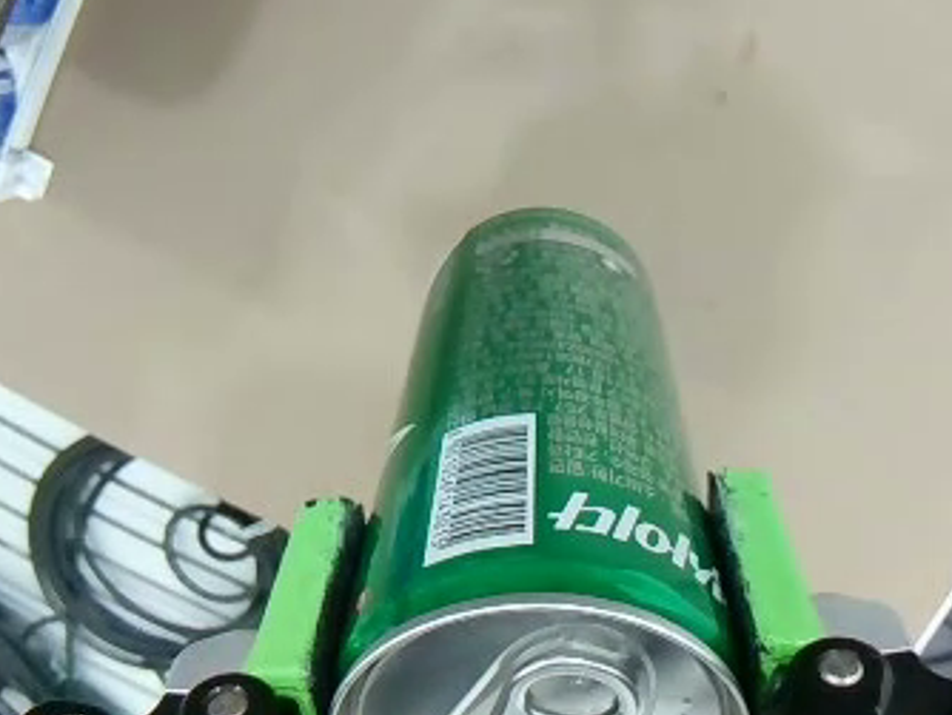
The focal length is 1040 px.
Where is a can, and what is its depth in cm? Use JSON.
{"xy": [537, 713], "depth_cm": 11.2}
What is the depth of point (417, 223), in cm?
43.0
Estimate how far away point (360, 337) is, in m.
0.441
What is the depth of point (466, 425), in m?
0.138
